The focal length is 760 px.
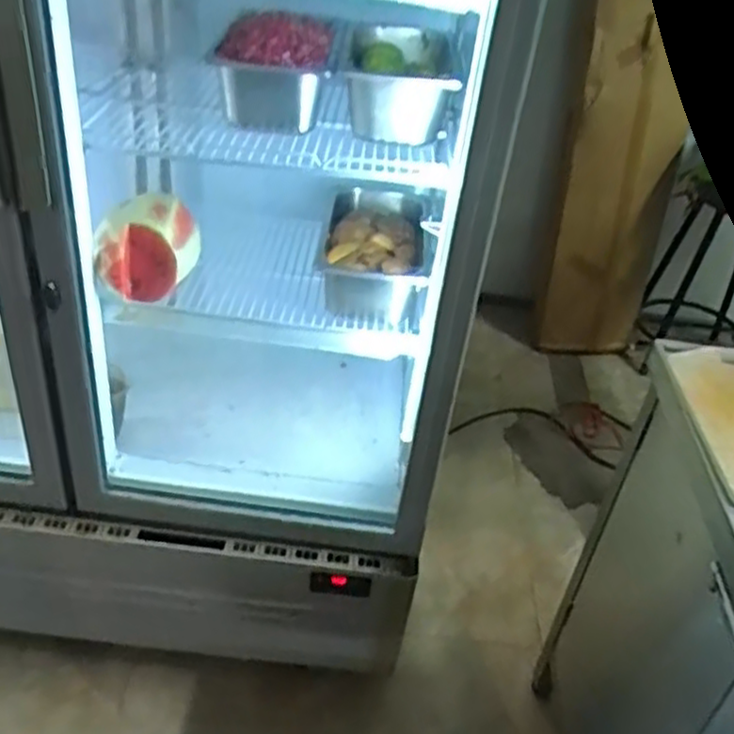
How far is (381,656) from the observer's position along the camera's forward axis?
135.7 centimetres

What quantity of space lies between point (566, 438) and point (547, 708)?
851mm

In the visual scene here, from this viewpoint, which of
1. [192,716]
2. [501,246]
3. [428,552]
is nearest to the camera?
[192,716]

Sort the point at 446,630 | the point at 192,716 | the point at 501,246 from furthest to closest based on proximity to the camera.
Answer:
the point at 501,246 → the point at 446,630 → the point at 192,716

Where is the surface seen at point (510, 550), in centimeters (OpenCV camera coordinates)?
(34.3, 43.7, 180.4)

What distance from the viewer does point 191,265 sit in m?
1.09

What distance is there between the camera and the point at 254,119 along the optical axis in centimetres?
101.9

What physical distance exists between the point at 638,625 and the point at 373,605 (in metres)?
0.42

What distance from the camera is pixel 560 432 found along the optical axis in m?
2.14

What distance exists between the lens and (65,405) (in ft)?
3.73

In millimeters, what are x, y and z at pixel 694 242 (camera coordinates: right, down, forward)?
(981, -374, 2268)

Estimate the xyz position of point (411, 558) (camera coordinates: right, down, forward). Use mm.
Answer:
(71, 303, 1196)

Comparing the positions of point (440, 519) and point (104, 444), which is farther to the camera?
point (440, 519)

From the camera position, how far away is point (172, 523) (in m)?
1.21

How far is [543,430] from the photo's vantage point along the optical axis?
2.12 meters

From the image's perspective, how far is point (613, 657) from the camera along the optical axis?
1221 millimetres

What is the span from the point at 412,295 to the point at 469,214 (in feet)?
0.95

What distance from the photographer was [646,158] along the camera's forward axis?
200.2 cm

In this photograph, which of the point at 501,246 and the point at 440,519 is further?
the point at 501,246

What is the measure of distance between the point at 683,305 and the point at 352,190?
53.55 inches

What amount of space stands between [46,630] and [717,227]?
193.5cm

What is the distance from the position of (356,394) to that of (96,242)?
0.63m

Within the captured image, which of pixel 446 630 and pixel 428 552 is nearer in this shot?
pixel 446 630
